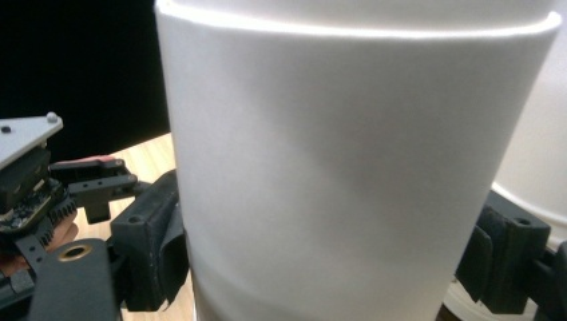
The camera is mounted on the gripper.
Query: What's the camera's distance to the point at (x=420, y=218), in centimetres?
Result: 4.9 centimeters
Query: camera to the point at (x=452, y=193) distance pls
Report lengths in centimetres.
Result: 4.8 centimeters
Query: Work out how far the point at (x=282, y=237) is from the camera's viewpoint. Report lengths in centimetres.
Result: 5.1 centimeters
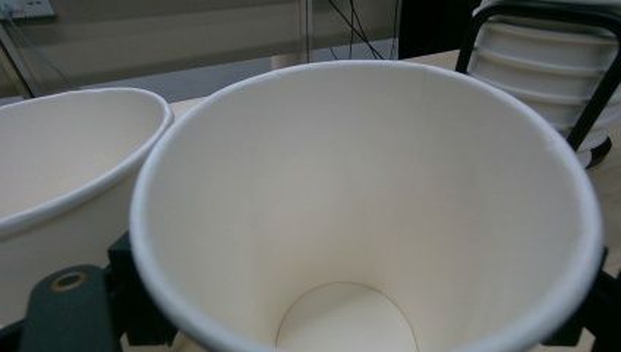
Query: What's the camera's distance to the point at (x=76, y=28), in centimetres?
Result: 120.6 centimeters
Query: camera to the point at (x=457, y=21) distance pls
Report lengths in centimetres.
Result: 113.9 centimeters
Query: Work out how far the point at (x=295, y=97) is from the camera's viewpoint. Report lengths in centimetres.
Result: 10.5 centimeters
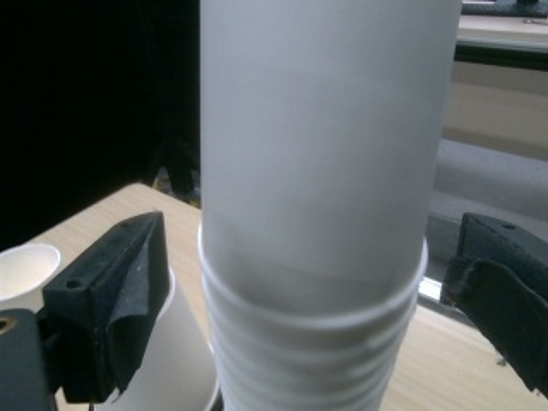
Query: What's the camera's distance to the point at (x=528, y=45), in centimetres?
Result: 117.3 centimeters
Query: camera to the point at (x=533, y=206) distance pls
Report lengths in centimetres.
Result: 157.1 centimeters
Query: Work out how far the point at (x=466, y=41) is from the camera's viewpoint. Report lengths in centimetres.
Result: 128.7 centimeters
